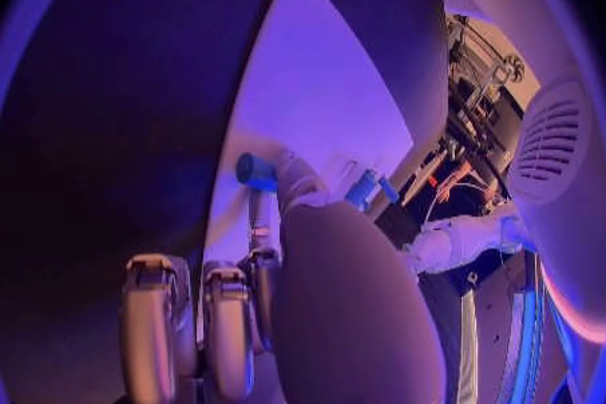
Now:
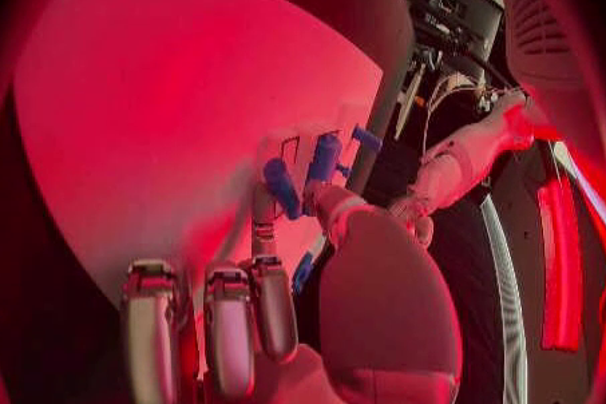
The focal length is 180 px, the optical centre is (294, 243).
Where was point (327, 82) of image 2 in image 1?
[380, 134]
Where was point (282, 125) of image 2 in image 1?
[350, 146]
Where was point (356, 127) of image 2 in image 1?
[383, 176]
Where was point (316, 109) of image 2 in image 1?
[368, 148]
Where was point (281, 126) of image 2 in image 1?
[349, 147]
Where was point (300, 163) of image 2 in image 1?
[350, 178]
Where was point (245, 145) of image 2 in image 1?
[331, 145]
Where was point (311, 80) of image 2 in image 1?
[373, 128]
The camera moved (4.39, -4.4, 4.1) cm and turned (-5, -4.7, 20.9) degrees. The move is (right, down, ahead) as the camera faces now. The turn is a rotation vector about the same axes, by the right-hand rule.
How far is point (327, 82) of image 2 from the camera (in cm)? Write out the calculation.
Match in image 1: (380, 134)
Lens distortion: too large to triangulate
Depth ≈ 13.3 cm
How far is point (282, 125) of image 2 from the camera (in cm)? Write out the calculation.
Match in image 1: (350, 146)
Lens distortion: too large to triangulate
Depth ≈ 11.7 cm
